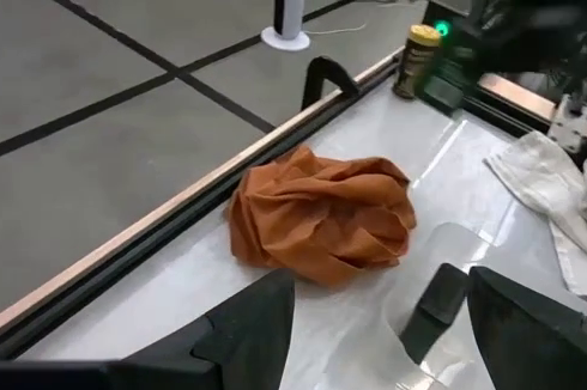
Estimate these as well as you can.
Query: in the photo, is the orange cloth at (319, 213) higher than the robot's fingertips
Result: yes
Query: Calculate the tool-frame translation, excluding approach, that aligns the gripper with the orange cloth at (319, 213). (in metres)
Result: left: 0.041 m; down: 0.071 m
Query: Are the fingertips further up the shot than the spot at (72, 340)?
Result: yes
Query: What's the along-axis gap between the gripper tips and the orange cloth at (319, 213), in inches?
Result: about 10.5 in
